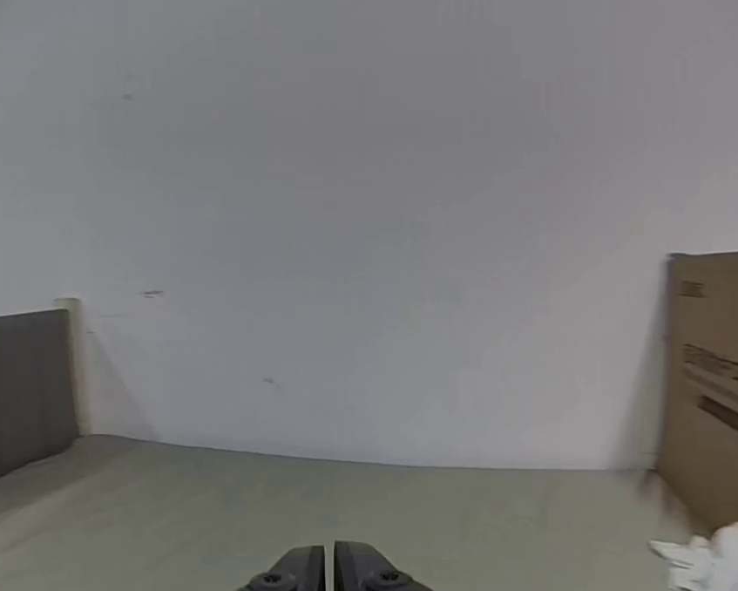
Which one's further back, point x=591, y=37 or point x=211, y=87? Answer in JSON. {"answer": "point x=211, y=87"}
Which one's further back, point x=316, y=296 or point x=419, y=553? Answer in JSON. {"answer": "point x=316, y=296"}
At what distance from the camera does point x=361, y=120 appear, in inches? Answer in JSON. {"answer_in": 43.8}
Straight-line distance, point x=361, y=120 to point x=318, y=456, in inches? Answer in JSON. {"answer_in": 31.9}
